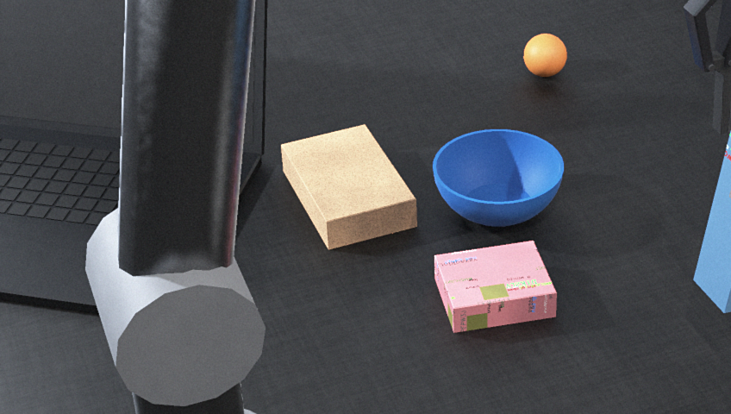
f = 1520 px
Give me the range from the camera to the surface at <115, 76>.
About 1.43 meters.
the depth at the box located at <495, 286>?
About 1.22 meters.
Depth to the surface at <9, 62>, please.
About 1.46 meters.
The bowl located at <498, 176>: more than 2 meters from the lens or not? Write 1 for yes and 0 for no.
0
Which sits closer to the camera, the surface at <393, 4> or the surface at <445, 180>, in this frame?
The surface at <445, 180>.
